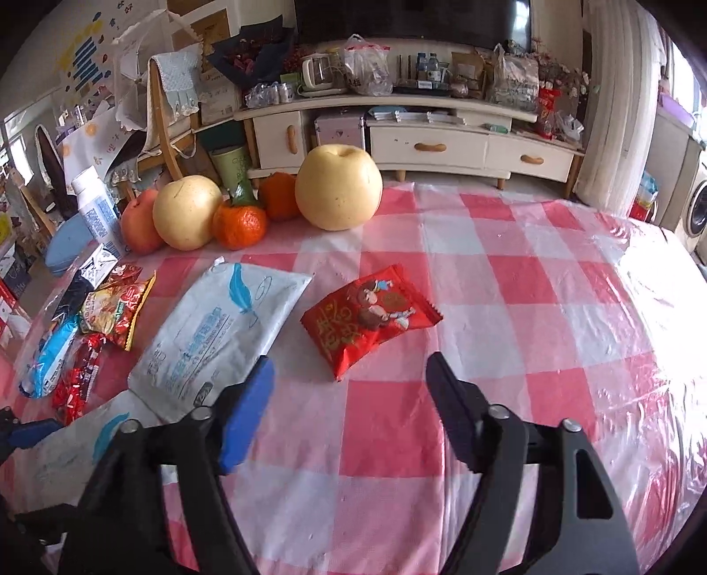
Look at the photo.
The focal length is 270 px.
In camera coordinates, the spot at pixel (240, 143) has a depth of 122.2 centimetres.
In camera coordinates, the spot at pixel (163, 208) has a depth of 21.2 centimetres.
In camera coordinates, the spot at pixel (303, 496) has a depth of 10.8 centimetres.
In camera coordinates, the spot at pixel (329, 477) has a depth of 11.5 centimetres.
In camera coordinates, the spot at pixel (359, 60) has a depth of 84.2 centimetres.
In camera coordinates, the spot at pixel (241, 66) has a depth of 87.6 centimetres.
